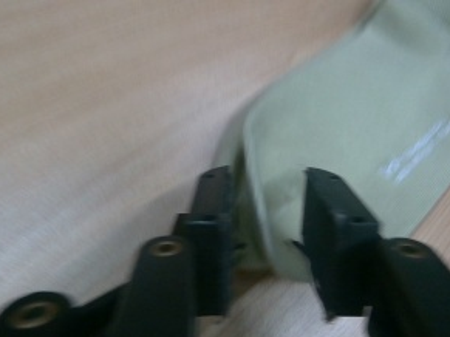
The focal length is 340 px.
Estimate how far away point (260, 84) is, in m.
0.153
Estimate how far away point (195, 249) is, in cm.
7.5
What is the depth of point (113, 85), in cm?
13.7
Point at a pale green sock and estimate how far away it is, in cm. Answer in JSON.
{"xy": [381, 115], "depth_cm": 15.2}
